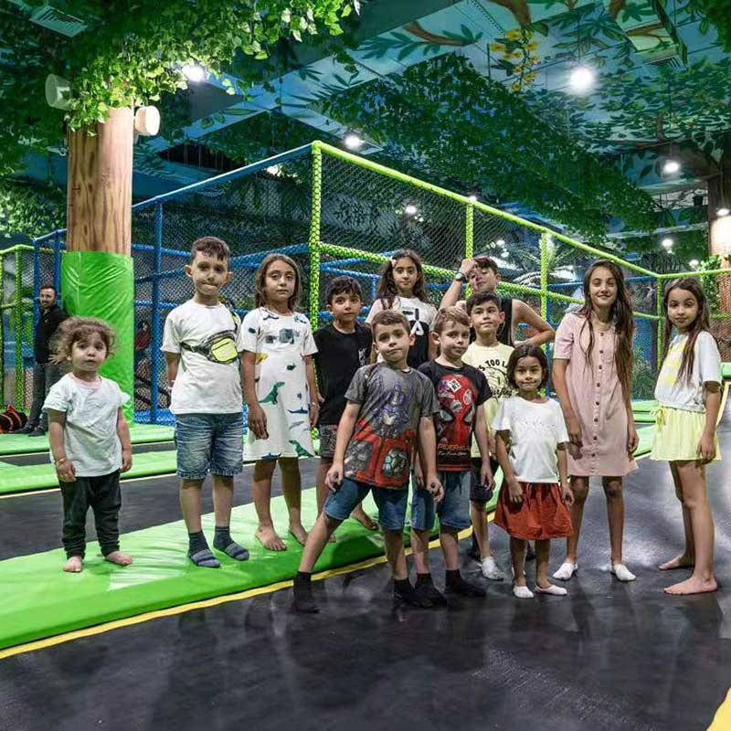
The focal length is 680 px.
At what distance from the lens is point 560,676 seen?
1867mm

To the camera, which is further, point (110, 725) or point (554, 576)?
point (554, 576)

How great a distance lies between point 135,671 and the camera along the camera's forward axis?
6.22 ft

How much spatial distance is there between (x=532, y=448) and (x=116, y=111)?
20.0ft

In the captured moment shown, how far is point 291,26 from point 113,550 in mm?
3813

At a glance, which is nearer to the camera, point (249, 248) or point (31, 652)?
point (31, 652)

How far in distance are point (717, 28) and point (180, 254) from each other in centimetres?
585

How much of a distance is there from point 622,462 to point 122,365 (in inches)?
214

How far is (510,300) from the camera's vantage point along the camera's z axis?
3.29 meters

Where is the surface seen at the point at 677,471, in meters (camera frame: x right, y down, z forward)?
(1.29, 0.44, 2.81)

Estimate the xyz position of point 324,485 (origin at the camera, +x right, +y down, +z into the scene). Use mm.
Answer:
(-196, 580, 3277)

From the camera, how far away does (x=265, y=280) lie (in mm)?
3021

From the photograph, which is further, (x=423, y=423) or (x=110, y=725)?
(x=423, y=423)

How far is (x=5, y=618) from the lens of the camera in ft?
7.18

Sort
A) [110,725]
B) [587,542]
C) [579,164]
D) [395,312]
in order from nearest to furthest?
[110,725] < [395,312] < [587,542] < [579,164]

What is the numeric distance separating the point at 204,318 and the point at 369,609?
1.34 metres

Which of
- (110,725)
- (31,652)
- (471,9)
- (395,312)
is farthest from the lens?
(471,9)

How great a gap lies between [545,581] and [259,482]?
4.26 ft

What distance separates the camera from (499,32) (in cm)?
774

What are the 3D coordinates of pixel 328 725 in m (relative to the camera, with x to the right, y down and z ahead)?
(-0.09, 0.85, 1.60)

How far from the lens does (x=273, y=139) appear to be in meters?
11.5

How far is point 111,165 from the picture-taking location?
695 centimetres

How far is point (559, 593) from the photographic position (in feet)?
8.47
